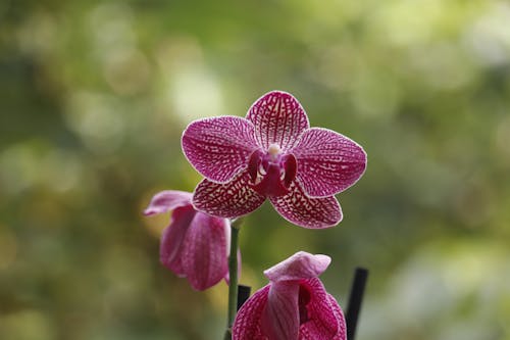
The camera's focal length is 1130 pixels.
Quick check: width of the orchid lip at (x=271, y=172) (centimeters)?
1.9cm
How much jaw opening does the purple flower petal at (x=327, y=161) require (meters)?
0.027m
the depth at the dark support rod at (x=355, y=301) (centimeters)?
47.9cm
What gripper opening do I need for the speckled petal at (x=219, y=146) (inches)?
1.1in
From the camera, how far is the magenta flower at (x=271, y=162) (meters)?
0.456m
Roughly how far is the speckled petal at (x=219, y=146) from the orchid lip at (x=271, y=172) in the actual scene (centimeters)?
3.2cm
